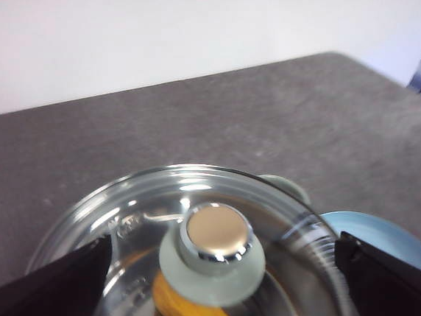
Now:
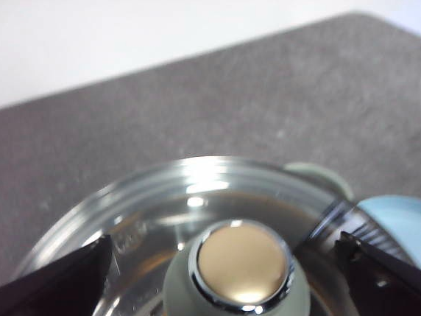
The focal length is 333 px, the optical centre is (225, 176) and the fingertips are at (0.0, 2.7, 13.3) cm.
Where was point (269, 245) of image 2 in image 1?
[237, 220]
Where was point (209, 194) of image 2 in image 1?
[194, 194]
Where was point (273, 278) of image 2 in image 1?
[239, 240]
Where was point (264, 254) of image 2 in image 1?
[234, 225]
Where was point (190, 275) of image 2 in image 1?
[182, 239]
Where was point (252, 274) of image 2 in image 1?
[225, 237]
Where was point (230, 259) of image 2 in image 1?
[210, 228]
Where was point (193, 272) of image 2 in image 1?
[184, 235]
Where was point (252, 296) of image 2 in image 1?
[224, 251]
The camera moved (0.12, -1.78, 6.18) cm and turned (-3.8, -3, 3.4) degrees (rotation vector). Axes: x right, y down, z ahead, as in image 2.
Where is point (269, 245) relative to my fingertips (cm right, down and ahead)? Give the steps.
Match in image 1: (237, 220)
Lens distortion: small
Without the rotation = (237, 220) rotated by (3.8, 3, -3.4) degrees = (256, 197)
Disparity in y = 197 − 245 = -48 px
Pixels from centre = 197 − 176 = 21 px
Depth = (focal length × move down − pixels from centre × move ahead) ÷ disparity = (333 × (-1.78) − 21 × 6.18) ÷ (-48) = (-592.74 − 129.78) ÷ (-48) = -722.52 ÷ (-48) = 15.1 cm
Right of the camera = (x − centre x) × depth ÷ focal length = (269 − 225) × 15.1 ÷ 333 = 2.0 cm
Down from the camera = (y − centre y) × depth ÷ focal length = (245 − 176) × 15.1 ÷ 333 = 3.1 cm
Offset = (right, down, depth) − fingertips = (2.0, 3.1, 15.1) − (0.0, 2.7, 13.3) = (2.0, 0.4, 1.8) cm
Between the fingers? no
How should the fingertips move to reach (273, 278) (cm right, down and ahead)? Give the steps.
Match in image 1: (239, 240)
Lens distortion: small
Without the rotation = (239, 240) rotated by (3.8, 3, -3.4) degrees = (259, 216)
Disparity in y = 216 − 278 = -62 px
Pixels from centre = 216 − 176 = 40 px
Depth = (focal length × move down − pixels from centre × move ahead) ÷ disparity = (333 × (-1.78) − 40 × 6.18) ÷ (-62) = (-592.74 − 247.2) ÷ (-62) = -839.94 ÷ (-62) = 13.5 cm
Right of the camera = (x − centre x) × depth ÷ focal length = (273 − 225) × 13.5 ÷ 333 = 1.9 cm
Down from the camera = (y − centre y) × depth ÷ focal length = (278 − 176) × 13.5 ÷ 333 = 4.1 cm
Offset = (right, down, depth) − fingertips = (1.9, 4.1, 13.5) − (0.0, 2.7, 13.3) = (1.9, 1.4, 0.2) cm
Between the fingers? maybe
